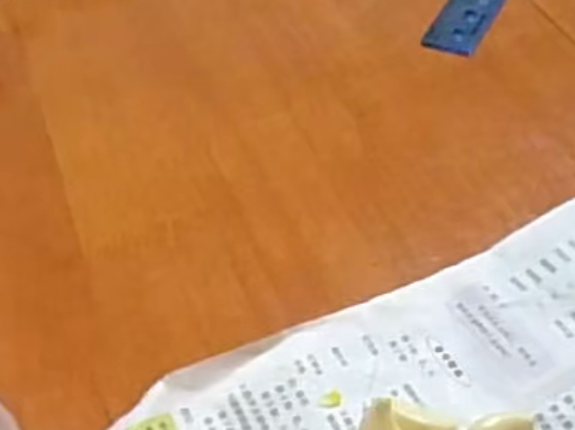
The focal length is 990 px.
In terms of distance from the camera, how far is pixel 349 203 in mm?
465

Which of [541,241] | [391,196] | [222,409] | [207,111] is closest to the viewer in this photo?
[222,409]

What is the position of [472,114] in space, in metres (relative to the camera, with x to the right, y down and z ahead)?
(0.097, -0.053, 0.509)

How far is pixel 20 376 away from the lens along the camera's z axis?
41.0 centimetres

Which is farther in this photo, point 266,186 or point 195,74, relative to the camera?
point 195,74

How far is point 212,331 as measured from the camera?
0.418 metres

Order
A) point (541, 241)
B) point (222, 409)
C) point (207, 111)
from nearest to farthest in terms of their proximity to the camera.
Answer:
point (222, 409)
point (541, 241)
point (207, 111)

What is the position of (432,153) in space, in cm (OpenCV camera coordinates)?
(7.2, -3.0, 48.7)

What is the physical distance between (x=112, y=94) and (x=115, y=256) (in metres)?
0.125

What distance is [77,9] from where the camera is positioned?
0.619 metres

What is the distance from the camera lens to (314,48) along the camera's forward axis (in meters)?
0.561

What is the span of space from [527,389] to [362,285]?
0.282 feet

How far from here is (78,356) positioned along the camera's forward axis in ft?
1.363

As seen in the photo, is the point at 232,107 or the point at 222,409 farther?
the point at 232,107

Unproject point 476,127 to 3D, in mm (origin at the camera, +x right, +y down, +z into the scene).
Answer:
(97, -45, 501)

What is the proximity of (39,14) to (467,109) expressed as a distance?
0.277m

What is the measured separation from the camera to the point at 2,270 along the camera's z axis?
0.455m

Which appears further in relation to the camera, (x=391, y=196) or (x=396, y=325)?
(x=391, y=196)

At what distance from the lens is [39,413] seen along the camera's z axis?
15.60 inches

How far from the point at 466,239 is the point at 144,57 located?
0.762 feet

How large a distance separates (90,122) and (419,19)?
199 mm

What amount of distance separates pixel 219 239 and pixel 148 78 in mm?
138

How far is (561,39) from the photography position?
546mm
